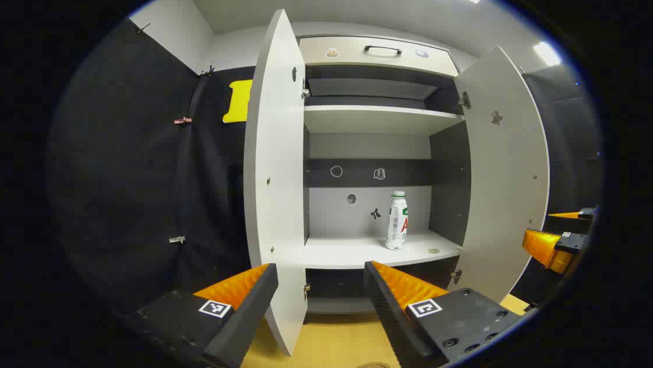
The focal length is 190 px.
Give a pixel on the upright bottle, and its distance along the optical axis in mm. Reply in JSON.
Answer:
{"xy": [396, 221], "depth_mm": 520}

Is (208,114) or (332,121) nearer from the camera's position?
(332,121)

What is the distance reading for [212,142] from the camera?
33.32 inches

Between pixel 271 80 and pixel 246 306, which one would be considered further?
pixel 271 80

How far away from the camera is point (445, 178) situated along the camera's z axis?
57.4cm

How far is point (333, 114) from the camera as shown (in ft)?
1.591

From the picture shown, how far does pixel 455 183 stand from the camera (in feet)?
1.678

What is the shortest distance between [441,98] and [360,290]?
0.834m

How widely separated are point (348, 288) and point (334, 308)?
0.130m

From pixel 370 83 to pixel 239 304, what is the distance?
0.689m

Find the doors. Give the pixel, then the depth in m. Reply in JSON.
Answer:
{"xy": [275, 180], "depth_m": 0.232}

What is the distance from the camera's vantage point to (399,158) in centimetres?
68.6

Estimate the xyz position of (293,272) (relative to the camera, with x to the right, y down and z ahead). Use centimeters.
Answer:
(-6.1, 19.0, 31.3)

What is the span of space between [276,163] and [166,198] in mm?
856

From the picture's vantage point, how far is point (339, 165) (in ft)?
2.262

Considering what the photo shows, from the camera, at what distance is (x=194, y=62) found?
745 mm

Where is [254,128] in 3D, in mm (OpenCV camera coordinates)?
(-72, -63, 169)

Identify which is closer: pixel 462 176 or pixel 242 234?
pixel 462 176

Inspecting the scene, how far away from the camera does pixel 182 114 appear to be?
0.737m
